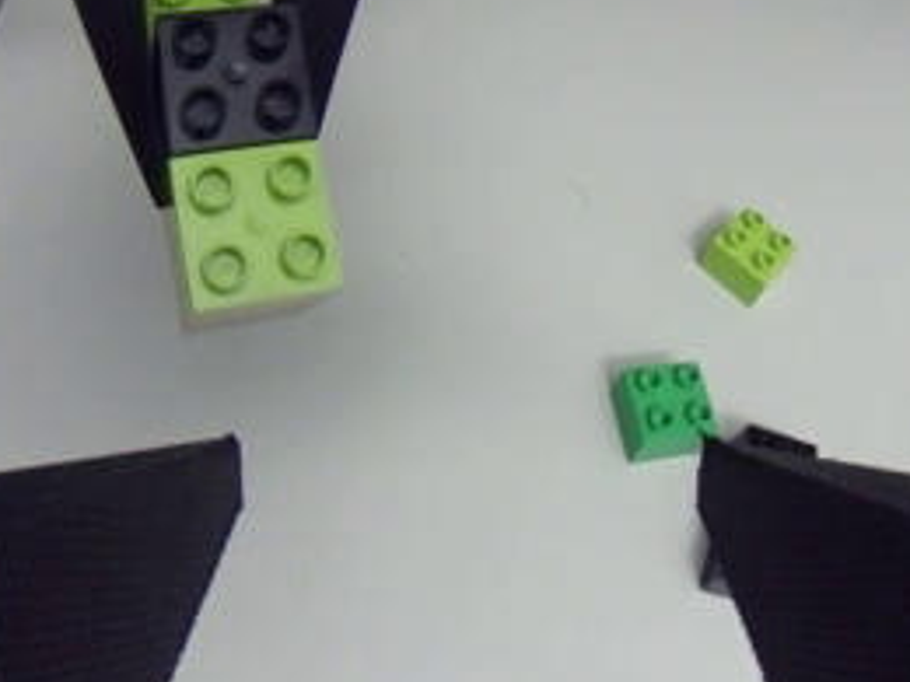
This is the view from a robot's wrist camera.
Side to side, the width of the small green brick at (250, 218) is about 1.2 in.
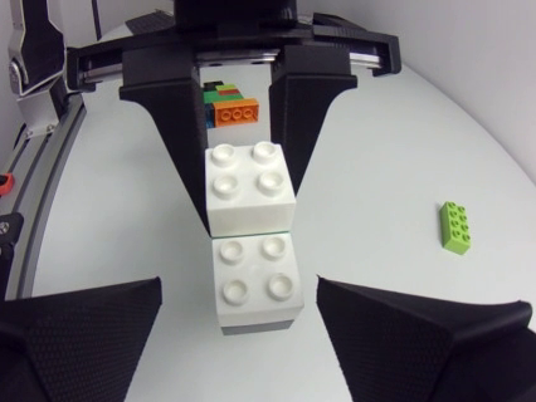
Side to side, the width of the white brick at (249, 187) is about 1.2 in.
